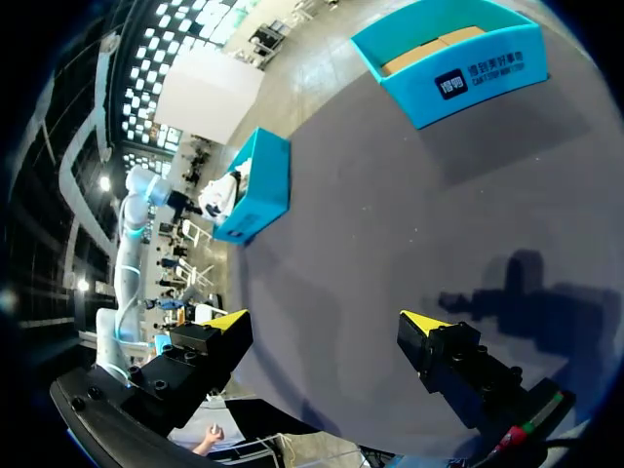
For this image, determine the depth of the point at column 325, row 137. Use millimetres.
548 millimetres
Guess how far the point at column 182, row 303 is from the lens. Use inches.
108.6 inches
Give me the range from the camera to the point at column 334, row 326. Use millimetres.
410 millimetres
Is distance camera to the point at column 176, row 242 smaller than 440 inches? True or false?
True
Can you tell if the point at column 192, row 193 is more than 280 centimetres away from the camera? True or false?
True
